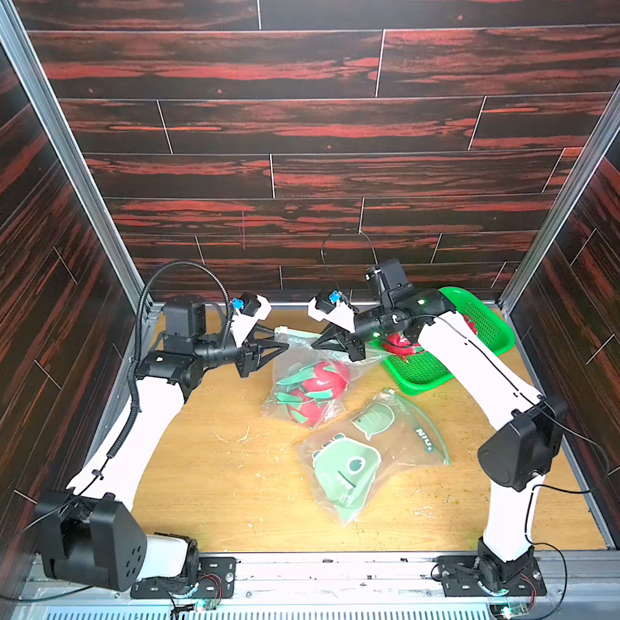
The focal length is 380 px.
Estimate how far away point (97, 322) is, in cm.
99.9
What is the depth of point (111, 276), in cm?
110.2
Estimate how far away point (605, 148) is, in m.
0.847
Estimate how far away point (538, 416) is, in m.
0.531
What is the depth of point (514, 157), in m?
0.884
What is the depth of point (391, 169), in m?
0.894
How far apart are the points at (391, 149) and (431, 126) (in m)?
0.095
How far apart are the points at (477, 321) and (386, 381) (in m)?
0.334
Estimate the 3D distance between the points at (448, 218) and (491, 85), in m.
0.301
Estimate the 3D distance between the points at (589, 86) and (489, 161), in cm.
21.4
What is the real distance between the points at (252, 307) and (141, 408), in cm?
23.1
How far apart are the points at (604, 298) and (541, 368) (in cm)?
29.5
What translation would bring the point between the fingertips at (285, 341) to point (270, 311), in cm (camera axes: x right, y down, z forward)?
-2.2, -5.1, -8.5
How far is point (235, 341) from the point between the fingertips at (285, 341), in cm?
10.8
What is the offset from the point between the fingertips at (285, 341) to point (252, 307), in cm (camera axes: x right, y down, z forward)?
-4.9, -5.5, -10.7
